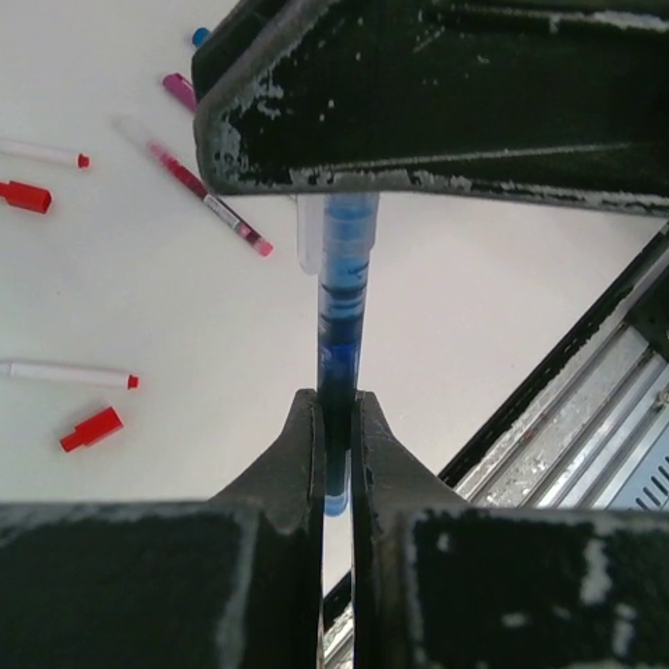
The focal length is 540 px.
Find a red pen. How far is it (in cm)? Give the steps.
Pixel: (134, 131)
Edges: (121, 117), (267, 254)
Span in pixels = √((267 - 121)² + (254 - 117)²) = 200 px
Real span ≈ 14.7 cm
Depth = focal length · real span / span in pixels = 540 · 14.7 / 200 = 39.7 cm
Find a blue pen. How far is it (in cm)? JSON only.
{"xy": [350, 215], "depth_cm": 9.0}
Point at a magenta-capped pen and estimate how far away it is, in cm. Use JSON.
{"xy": [174, 82], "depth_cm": 40.0}
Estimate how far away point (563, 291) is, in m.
0.437
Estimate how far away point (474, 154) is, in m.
0.076
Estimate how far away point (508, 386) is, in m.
0.398
